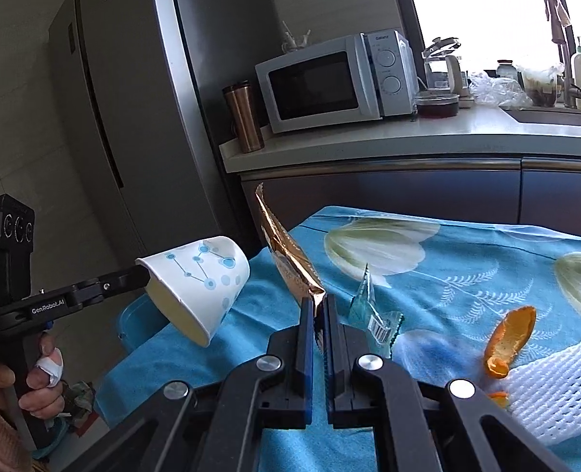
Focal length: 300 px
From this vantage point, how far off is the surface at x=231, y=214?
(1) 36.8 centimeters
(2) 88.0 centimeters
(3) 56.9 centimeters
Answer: 2
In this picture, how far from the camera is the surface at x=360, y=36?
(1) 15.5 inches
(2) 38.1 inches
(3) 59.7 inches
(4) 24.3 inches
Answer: 4
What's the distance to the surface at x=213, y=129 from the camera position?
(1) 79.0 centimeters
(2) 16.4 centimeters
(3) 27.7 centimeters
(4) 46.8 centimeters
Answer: 1
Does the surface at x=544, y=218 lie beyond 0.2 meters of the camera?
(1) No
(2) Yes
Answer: 2
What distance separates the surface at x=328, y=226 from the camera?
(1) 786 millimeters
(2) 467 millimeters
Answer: 2
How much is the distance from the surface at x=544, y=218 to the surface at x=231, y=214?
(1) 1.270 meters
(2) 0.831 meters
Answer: 2
